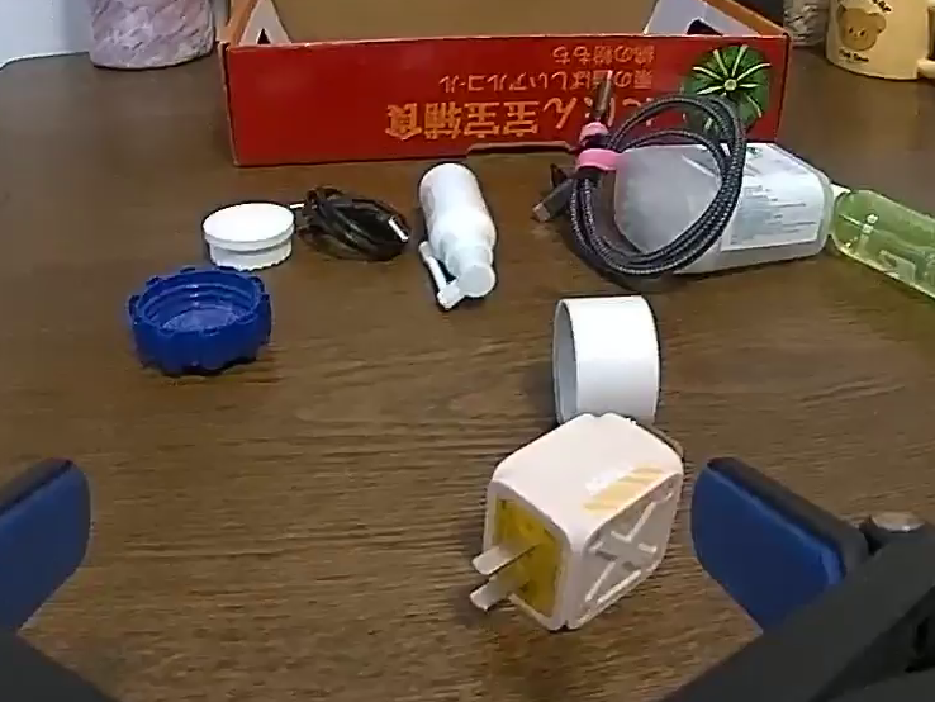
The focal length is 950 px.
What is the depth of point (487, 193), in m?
0.49
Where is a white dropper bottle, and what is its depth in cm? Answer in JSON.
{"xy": [459, 228], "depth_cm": 39.9}
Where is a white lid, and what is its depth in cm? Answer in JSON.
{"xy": [250, 235], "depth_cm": 41.8}
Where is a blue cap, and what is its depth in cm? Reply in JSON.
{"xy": [199, 321], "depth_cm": 35.9}
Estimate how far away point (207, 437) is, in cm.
31.3
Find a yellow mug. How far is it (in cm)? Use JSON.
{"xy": [893, 23], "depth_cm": 68.3}
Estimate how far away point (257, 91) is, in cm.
51.9
